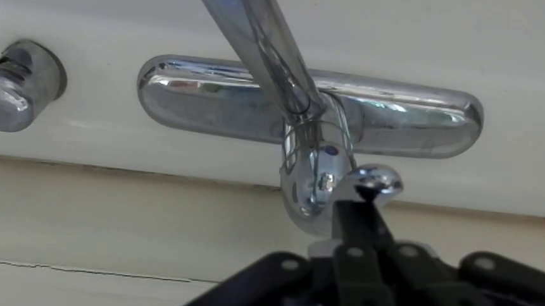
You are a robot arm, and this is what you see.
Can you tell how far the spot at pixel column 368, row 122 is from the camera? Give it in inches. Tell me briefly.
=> The camera is 14 inches from the spot at pixel column 368, row 122.
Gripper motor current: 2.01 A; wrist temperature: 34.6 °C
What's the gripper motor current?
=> 2.01 A
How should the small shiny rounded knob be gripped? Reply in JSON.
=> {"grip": "close the fingers gently around its sides", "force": "light to moderate", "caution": "the polished surface may be slippery and can scratch"}
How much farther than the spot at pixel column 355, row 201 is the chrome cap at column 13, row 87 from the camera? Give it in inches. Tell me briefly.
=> 5 inches more distance.
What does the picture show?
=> A close view of chrome fittings that look like a faucet on a pale surface, with a black gripper near a shiny knob.
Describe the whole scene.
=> Shiny chrome fittings, including a curved pipe over a long rounded plate, are mounted on a pale, glossy surface. Dark gripper parts reach in from the bottom edge, close to a small rounded metal knob. Another chrome fitting is partly visible at the left.
